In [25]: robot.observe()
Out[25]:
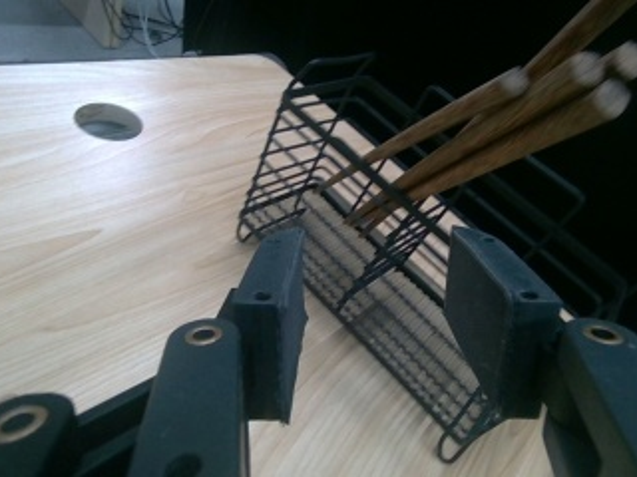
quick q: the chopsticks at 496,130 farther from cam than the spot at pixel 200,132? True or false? false
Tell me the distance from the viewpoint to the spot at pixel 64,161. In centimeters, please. around 30.8 cm
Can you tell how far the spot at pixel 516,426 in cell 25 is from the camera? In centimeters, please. around 29.8 cm
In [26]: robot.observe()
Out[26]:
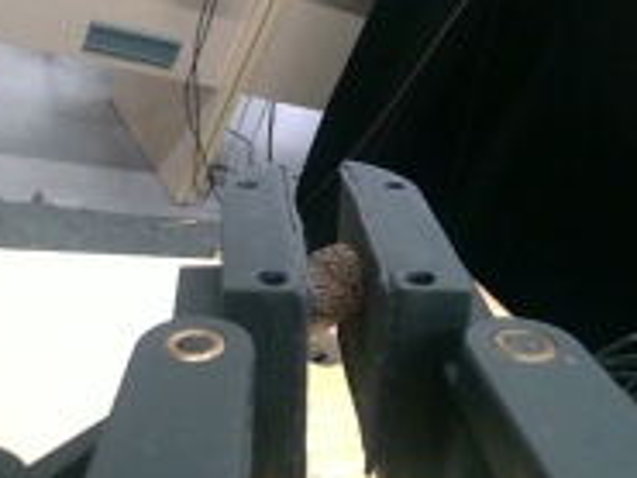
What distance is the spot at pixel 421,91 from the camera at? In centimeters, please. around 155.2 cm
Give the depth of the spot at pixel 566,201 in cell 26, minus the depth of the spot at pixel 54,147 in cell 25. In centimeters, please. 118.4 cm
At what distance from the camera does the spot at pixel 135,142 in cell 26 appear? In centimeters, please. around 203.5 cm
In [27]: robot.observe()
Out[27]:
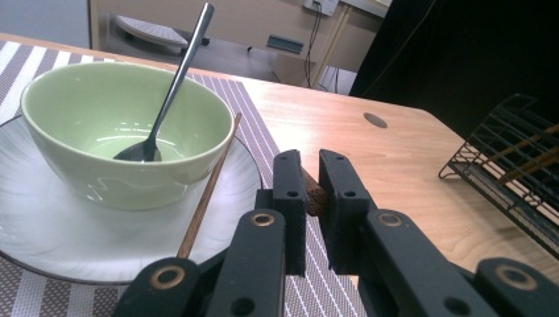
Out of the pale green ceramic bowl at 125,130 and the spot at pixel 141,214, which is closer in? the spot at pixel 141,214
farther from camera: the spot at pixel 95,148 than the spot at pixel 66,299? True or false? true
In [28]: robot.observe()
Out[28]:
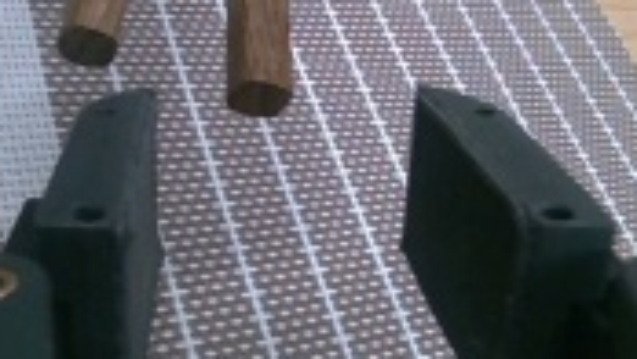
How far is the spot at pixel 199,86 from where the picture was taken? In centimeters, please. around 13.9 cm
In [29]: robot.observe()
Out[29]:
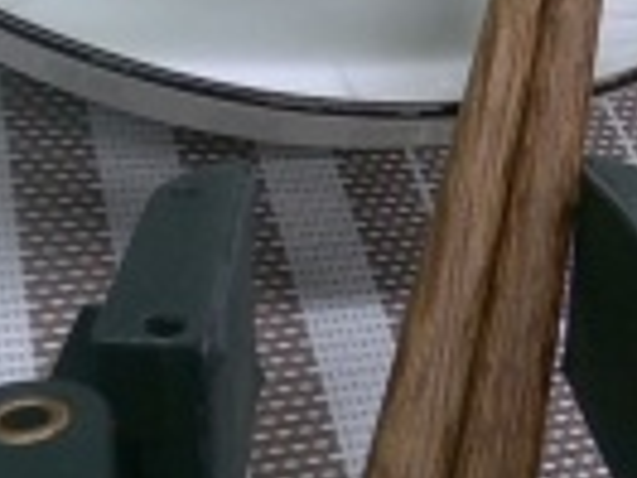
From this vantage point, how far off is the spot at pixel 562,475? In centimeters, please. around 13.4 cm
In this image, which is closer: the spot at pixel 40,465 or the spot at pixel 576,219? the spot at pixel 40,465
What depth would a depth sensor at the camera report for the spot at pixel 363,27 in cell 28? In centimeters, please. around 16.8 cm
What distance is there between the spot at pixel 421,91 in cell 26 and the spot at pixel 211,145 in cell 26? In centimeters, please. around 54.0 cm
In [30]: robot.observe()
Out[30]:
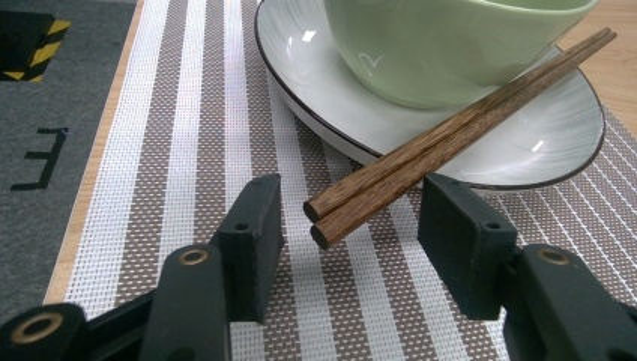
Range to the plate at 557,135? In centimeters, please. around 16.5 cm
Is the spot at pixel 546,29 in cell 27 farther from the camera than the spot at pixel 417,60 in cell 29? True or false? true
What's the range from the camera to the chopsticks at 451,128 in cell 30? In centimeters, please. around 11.0 cm
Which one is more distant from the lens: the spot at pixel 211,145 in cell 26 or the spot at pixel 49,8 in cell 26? the spot at pixel 211,145 in cell 26
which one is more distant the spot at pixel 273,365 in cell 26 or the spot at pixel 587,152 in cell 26 the spot at pixel 587,152 in cell 26
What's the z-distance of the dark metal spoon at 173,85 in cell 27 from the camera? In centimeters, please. around 22.5 cm
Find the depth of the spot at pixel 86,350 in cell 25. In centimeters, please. around 22.8 cm
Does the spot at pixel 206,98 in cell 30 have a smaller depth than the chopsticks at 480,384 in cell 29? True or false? false
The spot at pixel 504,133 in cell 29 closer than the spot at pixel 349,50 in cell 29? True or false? true
